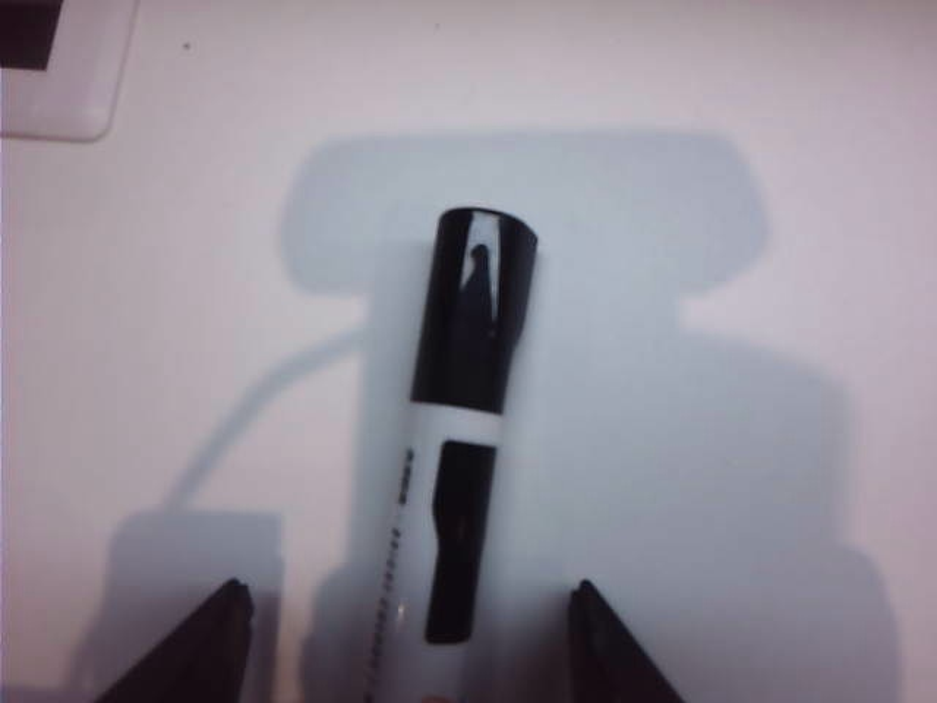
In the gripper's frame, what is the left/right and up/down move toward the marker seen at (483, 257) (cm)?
Right: 0.9 cm, then up: 4.0 cm.
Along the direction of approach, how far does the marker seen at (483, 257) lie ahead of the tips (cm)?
Approximately 3.4 cm.
